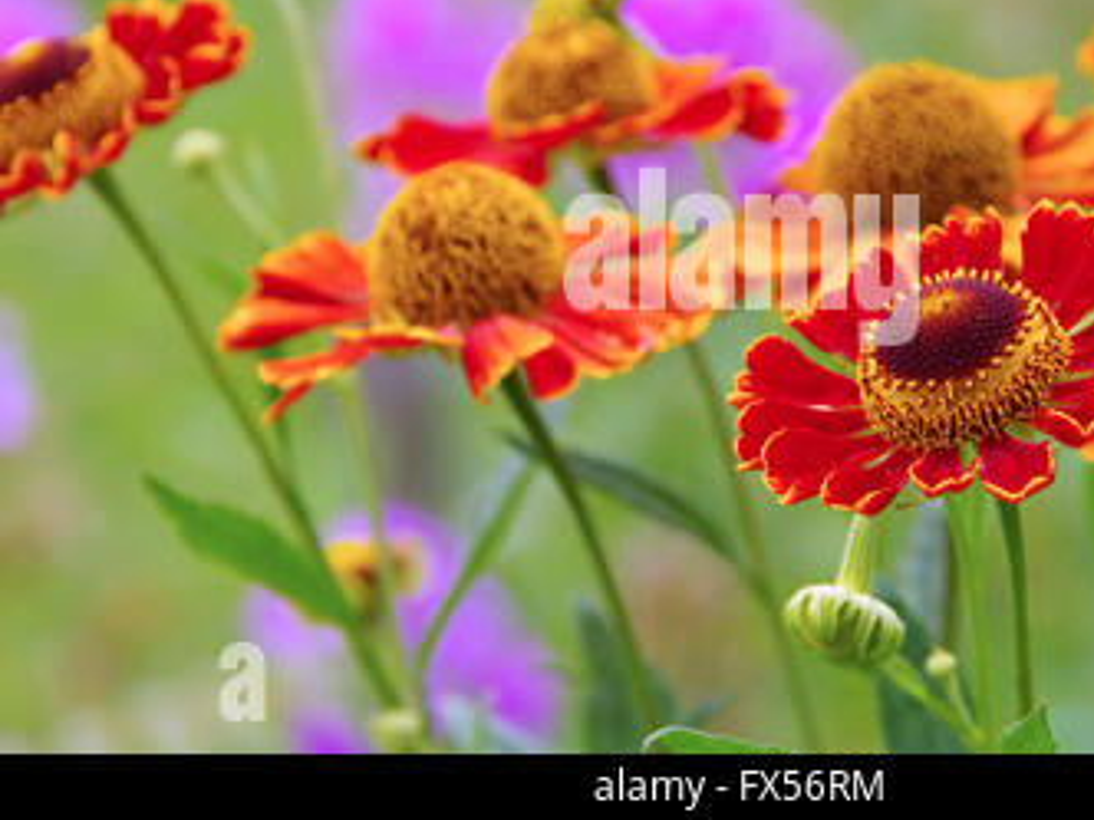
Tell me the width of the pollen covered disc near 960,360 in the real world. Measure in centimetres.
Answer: 1.9 centimetres
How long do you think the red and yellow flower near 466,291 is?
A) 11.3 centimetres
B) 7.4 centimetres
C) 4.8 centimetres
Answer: C
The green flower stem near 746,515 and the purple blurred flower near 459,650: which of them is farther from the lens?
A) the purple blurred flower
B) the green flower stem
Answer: A
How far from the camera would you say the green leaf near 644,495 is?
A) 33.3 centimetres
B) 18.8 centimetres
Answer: A
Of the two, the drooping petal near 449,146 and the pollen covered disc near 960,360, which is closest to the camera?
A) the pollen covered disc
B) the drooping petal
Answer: A
